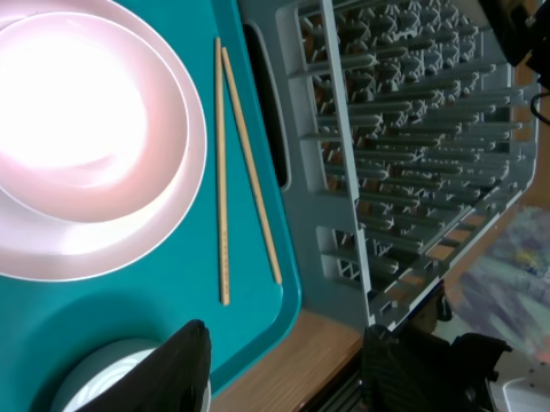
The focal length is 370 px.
What direction, left or right, puts the gripper in line with the dish rack near (402,127)?

right

Along the line the hand is pointing, how far ahead of the fingertips does the pale pink plate near (76,110) lie?

17.8 cm

What lateral offset separates the pale pink plate near (76,110) from the gripper's fingertips?

14.0 cm left

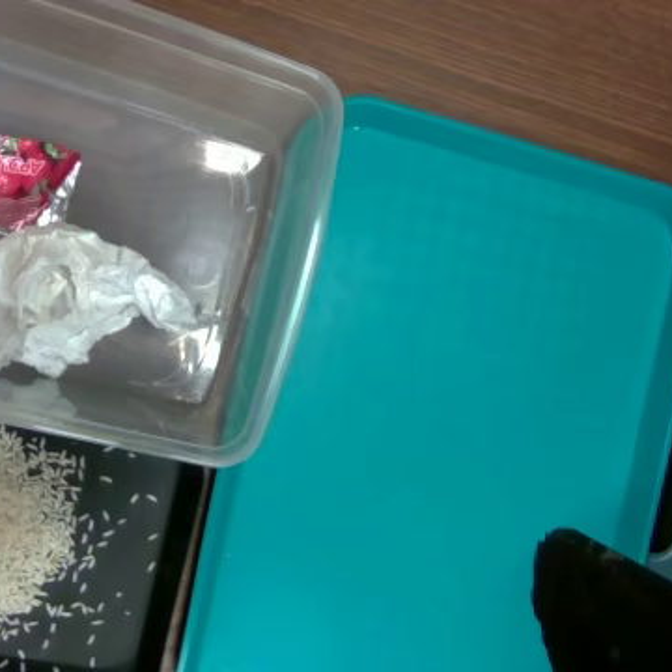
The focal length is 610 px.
What direction, left or right, puts the gripper in line with the white napkin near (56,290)?

left

Along the line the hand is pointing, how far ahead of the fingertips does the white napkin lie?

23.1 cm

